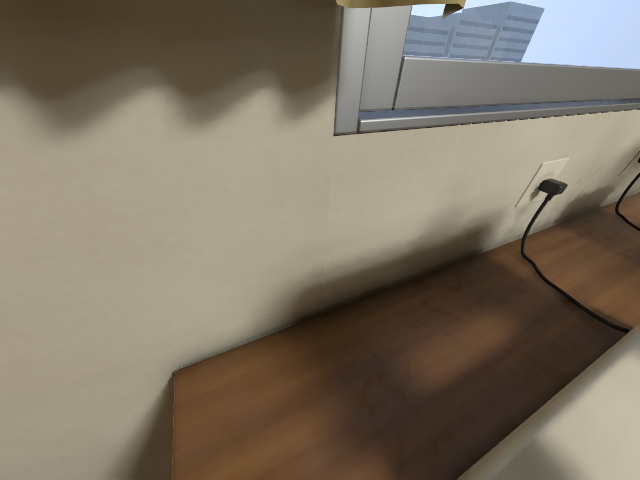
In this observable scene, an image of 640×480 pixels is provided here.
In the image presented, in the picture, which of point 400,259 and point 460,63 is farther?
point 400,259

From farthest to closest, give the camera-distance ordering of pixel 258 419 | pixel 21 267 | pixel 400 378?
pixel 400 378, pixel 258 419, pixel 21 267

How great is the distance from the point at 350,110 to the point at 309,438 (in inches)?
12.28

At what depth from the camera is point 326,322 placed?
1.104 feet

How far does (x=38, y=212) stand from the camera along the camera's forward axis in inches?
5.67

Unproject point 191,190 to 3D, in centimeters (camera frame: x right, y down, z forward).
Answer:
(-9.7, -3.7, 17.5)

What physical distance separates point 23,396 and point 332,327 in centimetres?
31.6

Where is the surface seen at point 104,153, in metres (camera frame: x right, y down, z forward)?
(-0.132, -0.053, 0.141)

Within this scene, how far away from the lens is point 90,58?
118 millimetres

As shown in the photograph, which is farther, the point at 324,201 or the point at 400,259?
the point at 400,259

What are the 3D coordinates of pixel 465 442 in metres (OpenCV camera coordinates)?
(0.147, 0.205, 0.234)

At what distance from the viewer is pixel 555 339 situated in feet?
1.074

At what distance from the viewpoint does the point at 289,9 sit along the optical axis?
14.0 cm

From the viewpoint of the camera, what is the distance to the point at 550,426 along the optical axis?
0.650 ft

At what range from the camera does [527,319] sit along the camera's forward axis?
1.155ft

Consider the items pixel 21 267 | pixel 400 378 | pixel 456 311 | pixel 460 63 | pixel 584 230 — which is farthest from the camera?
pixel 584 230

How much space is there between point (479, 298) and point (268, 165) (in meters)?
0.393

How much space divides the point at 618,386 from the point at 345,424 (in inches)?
10.60

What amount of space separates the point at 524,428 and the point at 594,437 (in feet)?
0.155

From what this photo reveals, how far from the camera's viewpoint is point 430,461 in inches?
8.75

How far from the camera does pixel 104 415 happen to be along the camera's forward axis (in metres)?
0.277

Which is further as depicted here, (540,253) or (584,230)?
(584,230)

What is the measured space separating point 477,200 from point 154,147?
0.408 metres
